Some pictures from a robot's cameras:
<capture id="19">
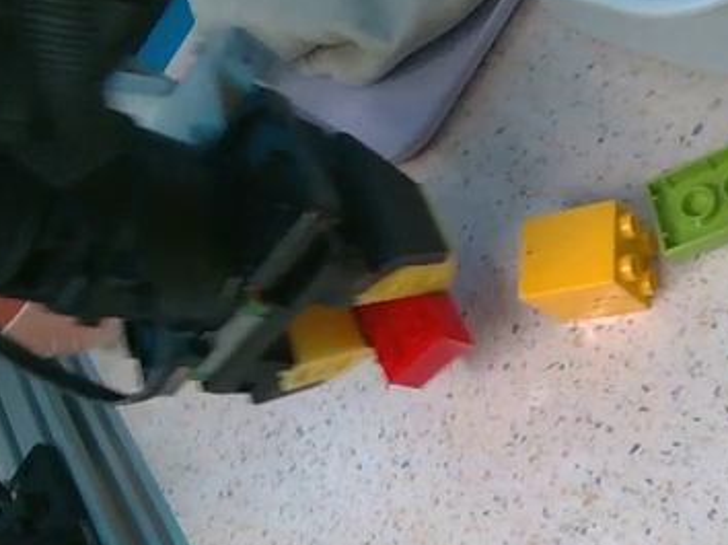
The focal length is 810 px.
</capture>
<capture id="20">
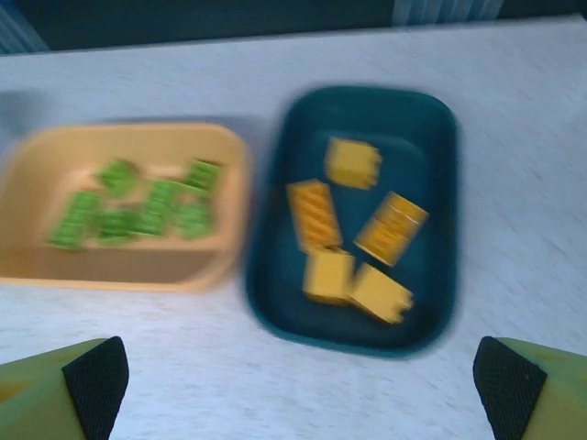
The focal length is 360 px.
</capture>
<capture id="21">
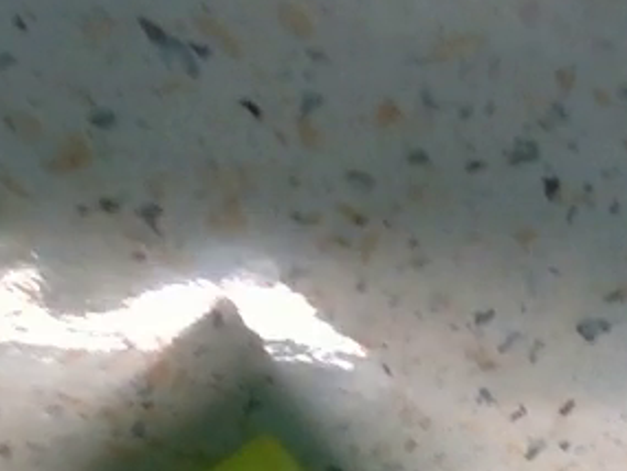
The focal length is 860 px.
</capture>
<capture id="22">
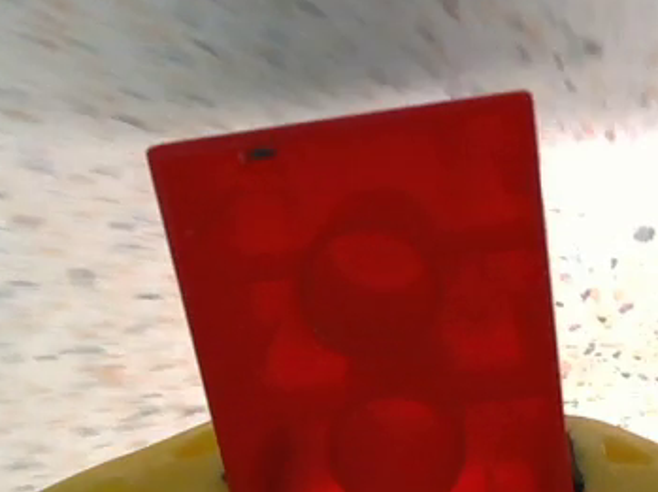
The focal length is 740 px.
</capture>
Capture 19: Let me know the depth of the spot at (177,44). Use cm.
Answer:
around 60.4 centimetres
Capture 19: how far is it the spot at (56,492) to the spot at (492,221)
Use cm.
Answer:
around 31.4 centimetres
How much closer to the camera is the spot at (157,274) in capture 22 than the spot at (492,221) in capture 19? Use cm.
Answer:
20.9 centimetres
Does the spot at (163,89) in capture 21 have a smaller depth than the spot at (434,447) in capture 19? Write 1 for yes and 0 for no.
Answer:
1
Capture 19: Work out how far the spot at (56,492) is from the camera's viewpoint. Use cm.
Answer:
around 49.0 centimetres
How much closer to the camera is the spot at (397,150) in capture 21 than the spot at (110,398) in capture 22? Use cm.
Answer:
7.6 centimetres
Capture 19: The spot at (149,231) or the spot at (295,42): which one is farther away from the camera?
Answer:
the spot at (295,42)
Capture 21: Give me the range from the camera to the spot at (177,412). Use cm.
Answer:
around 9.3 centimetres
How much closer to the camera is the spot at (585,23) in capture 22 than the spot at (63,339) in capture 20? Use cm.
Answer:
22.9 centimetres
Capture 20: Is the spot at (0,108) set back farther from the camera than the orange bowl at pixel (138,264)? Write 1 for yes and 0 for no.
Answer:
1
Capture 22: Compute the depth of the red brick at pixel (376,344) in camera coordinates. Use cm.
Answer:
around 6.2 centimetres
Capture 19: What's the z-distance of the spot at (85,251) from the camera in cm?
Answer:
around 21.5 centimetres
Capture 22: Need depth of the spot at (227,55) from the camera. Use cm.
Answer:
around 11.7 centimetres
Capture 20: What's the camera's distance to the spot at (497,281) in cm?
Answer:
around 32.1 centimetres
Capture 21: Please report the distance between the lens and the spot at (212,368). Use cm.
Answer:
around 9.2 centimetres
